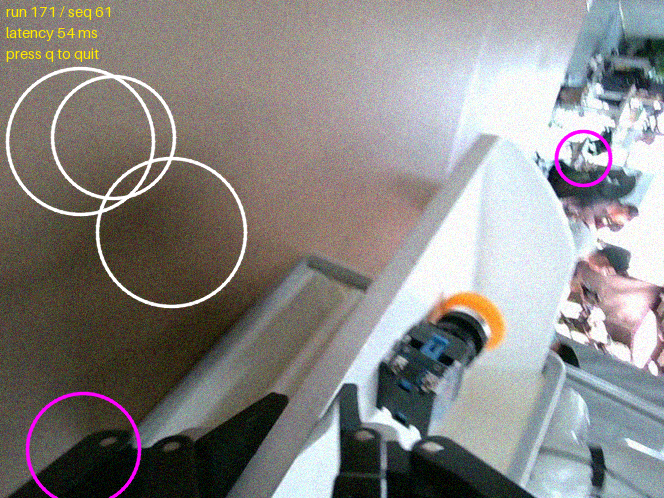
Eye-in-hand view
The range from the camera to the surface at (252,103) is 33.8 centimetres.
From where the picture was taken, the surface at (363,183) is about 52.5 centimetres away.
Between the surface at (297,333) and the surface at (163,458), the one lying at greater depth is the surface at (297,333).
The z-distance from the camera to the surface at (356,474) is 9.4 centimetres.
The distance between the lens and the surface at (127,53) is 24.7 centimetres.
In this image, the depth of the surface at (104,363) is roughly 31.2 centimetres.
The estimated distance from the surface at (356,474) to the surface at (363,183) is 45.5 centimetres.
